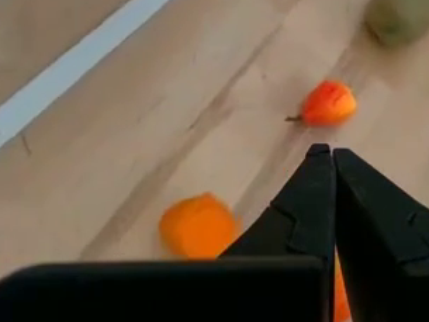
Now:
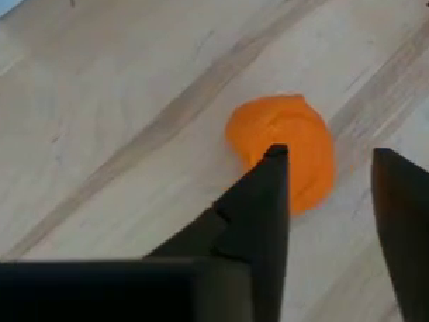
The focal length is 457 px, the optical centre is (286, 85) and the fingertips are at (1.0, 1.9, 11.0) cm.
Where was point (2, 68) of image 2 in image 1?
out of view
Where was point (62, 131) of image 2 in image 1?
[26, 254]
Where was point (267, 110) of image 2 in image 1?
[188, 208]
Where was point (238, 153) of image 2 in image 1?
[169, 245]
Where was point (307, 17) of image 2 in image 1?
[205, 138]
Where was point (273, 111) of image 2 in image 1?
[192, 207]
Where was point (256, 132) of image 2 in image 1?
[182, 225]
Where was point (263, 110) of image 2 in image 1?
[185, 208]
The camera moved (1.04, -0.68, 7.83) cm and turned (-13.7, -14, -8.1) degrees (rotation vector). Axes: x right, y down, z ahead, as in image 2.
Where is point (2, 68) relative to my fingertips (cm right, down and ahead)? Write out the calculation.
In image 1: out of view, so can't triangulate
Depth ~ 15.7 cm
Right of the camera = (x - centre x) * depth / focal length = (2 - 286) * 15.7 / 457 = -9.8 cm
Down from the camera = (y - centre y) * depth / focal length = (68 - 85) * 15.7 / 457 = -0.6 cm
From the fingertips = (right, down, depth) - fingertips = (-9.8, -0.6, 15.7) - (1.0, 1.9, 11.0) = (-10.8, -2.5, 4.7) cm
Between the fingers? no
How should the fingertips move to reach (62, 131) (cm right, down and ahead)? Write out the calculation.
In image 1: (26, 254)
Lens distortion: small
Without the rotation = (26, 254) rotated by (13.7, 14, 8.1) degrees = (156, 102)
Shift in x = 156 - 62 = 94 px
Pixels from centre = 156 - 286 = -130 px
Depth = (focal length * move right - pixels from centre * move ahead) / shift = (457 * 1.04 - (-130) * 7.83) / 94 = (475.28 - (-1017.9)) / 94 = 1493.18 / 94 = 15.9 cm
Right of the camera = (x - centre x) * depth / focal length = (62 - 286) * 15.9 / 457 = -7.8 cm
Down from the camera = (y - centre y) * depth / focal length = (131 - 85) * 15.9 / 457 = 1.6 cm
From the fingertips = (right, down, depth) - fingertips = (-7.8, 1.6, 15.9) - (1.0, 1.9, 11.0) = (-8.8, -0.3, 4.9) cm
Between the fingers? no
